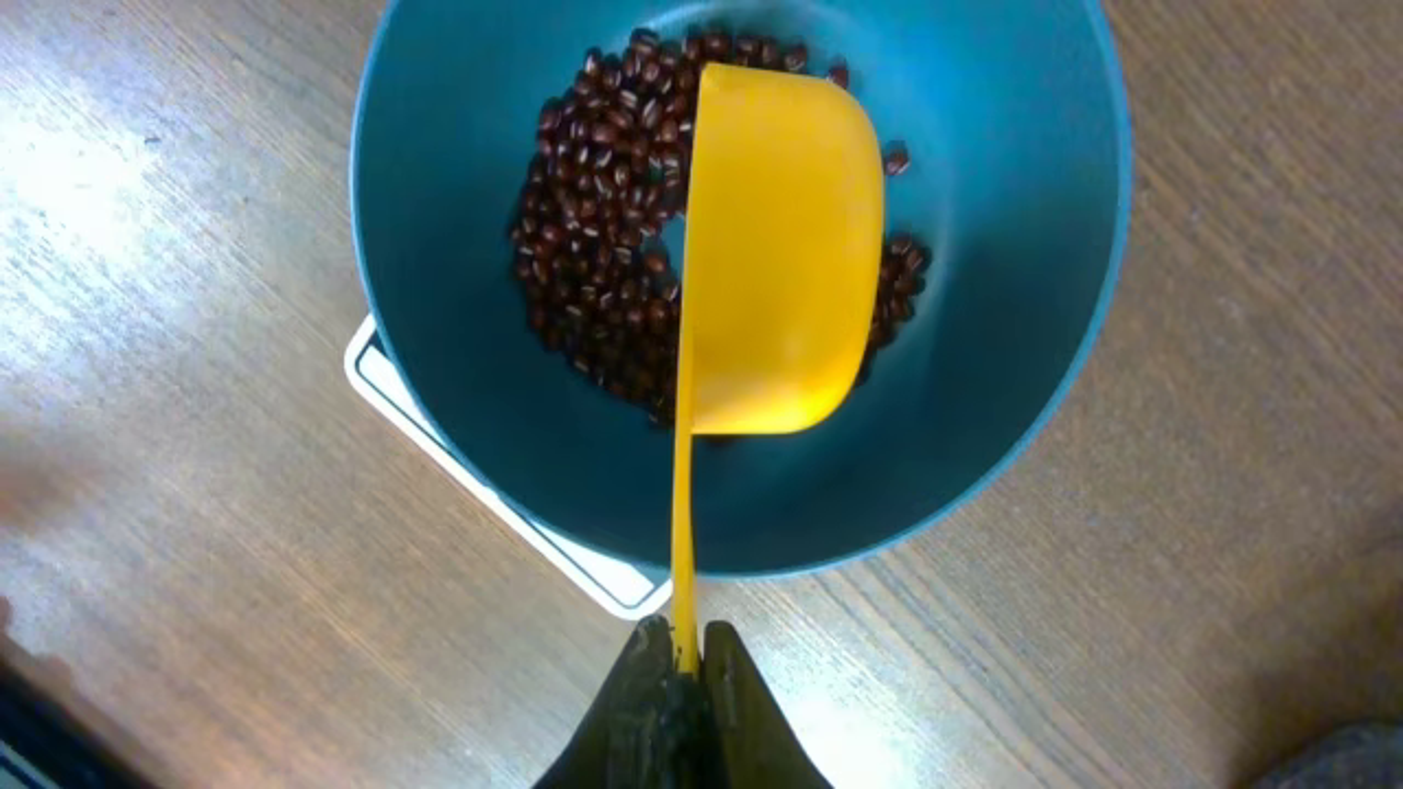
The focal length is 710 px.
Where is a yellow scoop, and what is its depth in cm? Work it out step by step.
Location: (781, 255)
Opposite edges: (681, 367), (854, 380)
Span in the image = sqrt((854 - 681)^2 + (380 - 367)^2) = 173 px
Actual span ≈ 2.7 cm
Depth = focal length * actual span / span in the image = 710 * 2.7 / 173 = 11.1 cm
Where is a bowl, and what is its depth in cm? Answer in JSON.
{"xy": [987, 75], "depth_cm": 17.2}
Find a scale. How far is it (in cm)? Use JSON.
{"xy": [625, 588], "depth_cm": 27.3}
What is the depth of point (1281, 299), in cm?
23.7
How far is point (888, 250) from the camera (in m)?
0.210
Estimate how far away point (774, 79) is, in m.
0.111
